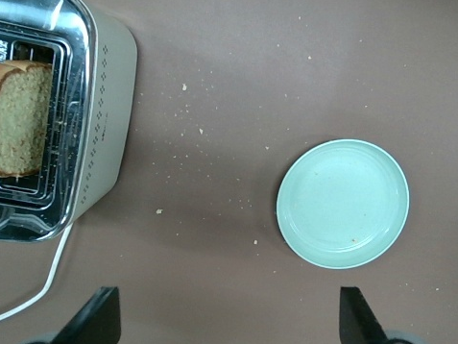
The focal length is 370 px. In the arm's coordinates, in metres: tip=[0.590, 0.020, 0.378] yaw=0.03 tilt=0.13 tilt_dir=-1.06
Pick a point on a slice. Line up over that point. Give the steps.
Slice: pixel (7, 111)
Where the gripper would land: (232, 143)
Offset right in the picture ≈ -0.189 m
Offset up in the picture ≈ 0.069 m
Picture right, in the arm's axes = (cos(yaw), sin(yaw)) = (cos(0.03), sin(0.03)) = (1.000, 0.030)
Picture up, in the arm's axes = (-sin(yaw), cos(yaw)) = (-0.030, 1.000)
Move = offset right × picture right + offset up × picture up = -0.189 × (1.000, 0.030) + 0.069 × (-0.030, 1.000) = (-0.191, 0.063) m
Goal = tip + move = (0.590, 0.020) + (-0.191, 0.063) = (0.399, 0.083) m
Length of the move = √((-0.191)² + 0.063²) = 0.201 m
Lined up before the move (within 0.02 m)? 0.201 ≥ 0.02, so no
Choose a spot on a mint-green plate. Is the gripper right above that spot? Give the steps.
Mint-green plate: pixel (344, 193)
Where the gripper would land: (232, 143)
Offset right in the picture ≈ 0.166 m
Offset up in the picture ≈ -0.082 m
Picture right, in the arm's axes = (cos(yaw), sin(yaw)) = (cos(0.03), sin(0.03)) = (1.000, 0.030)
Picture up, in the arm's axes = (-sin(yaw), cos(yaw)) = (-0.030, 1.000)
Move = offset right × picture right + offset up × picture up = 0.166 × (1.000, 0.030) + (-0.082) × (-0.030, 1.000) = (0.168, -0.077) m
Goal = tip + move = (0.590, 0.020) + (0.168, -0.077) = (0.758, -0.057) m
Length of the move = √(0.168² + (-0.077)²) = 0.185 m
Lined up (within 0.02 m)? 0.185 ≥ 0.02, so no
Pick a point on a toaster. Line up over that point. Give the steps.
Toaster: pixel (12, 15)
Where the gripper would land: (232, 143)
Offset right in the picture ≈ -0.189 m
Offset up in the picture ≈ 0.151 m
Picture right, in the arm's axes = (cos(yaw), sin(yaw)) = (cos(0.03), sin(0.03)) = (1.000, 0.030)
Picture up, in the arm's axes = (-sin(yaw), cos(yaw)) = (-0.030, 1.000)
Move = offset right × picture right + offset up × picture up = -0.189 × (1.000, 0.030) + 0.151 × (-0.030, 1.000) = (-0.194, 0.145) m
Goal = tip + move = (0.590, 0.020) + (-0.194, 0.145) = (0.396, 0.165) m
Length of the move = √((-0.194)² + 0.145²) = 0.242 m
Lined up before the move (within 0.02 m)? 0.242 ≥ 0.02, so no
